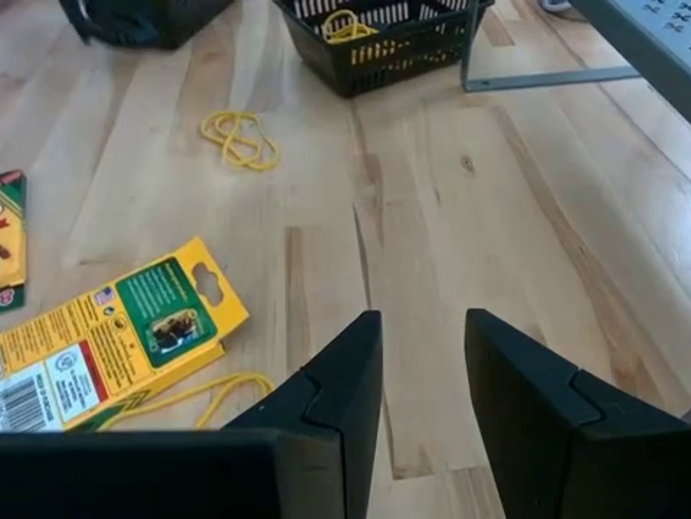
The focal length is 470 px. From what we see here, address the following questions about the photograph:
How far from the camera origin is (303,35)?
1.234 ft

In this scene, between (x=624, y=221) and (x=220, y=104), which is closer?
(x=624, y=221)

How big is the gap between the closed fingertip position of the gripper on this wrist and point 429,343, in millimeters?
132

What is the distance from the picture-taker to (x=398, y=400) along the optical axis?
8.58 inches

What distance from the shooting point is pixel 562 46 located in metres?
0.423

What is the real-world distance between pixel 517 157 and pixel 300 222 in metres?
0.160

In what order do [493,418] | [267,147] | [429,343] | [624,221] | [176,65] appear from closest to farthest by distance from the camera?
[493,418] < [429,343] < [624,221] < [267,147] < [176,65]

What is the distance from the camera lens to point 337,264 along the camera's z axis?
27.3 centimetres

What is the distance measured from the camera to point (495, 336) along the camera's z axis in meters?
0.087

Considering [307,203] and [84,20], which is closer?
[307,203]

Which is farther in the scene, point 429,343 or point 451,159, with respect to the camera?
point 451,159

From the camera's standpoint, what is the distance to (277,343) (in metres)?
0.243

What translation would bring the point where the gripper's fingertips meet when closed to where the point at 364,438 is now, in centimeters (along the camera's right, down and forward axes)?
(-1.8, 1.1, -3.3)

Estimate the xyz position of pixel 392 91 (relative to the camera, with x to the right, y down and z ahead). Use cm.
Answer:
(4.0, -14.0, 38.8)

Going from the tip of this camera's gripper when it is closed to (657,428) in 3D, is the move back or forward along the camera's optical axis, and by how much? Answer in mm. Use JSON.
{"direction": "back", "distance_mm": 53}

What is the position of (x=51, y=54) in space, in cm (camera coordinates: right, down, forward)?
(-27.3, -19.2, 46.0)

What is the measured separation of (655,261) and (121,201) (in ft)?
1.099

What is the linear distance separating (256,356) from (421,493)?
0.331 feet

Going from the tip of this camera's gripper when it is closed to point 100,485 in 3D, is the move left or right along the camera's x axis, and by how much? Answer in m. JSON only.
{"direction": "left", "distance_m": 0.038}

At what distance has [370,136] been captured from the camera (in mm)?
350

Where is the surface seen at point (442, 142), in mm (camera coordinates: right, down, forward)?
(72, -86, 340)

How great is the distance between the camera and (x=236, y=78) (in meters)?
0.415

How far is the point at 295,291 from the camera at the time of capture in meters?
0.263

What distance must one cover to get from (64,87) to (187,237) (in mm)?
232

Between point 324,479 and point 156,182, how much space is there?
31.9 centimetres

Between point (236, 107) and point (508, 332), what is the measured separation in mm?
345

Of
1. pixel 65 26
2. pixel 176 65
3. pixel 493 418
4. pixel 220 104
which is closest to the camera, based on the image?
pixel 493 418
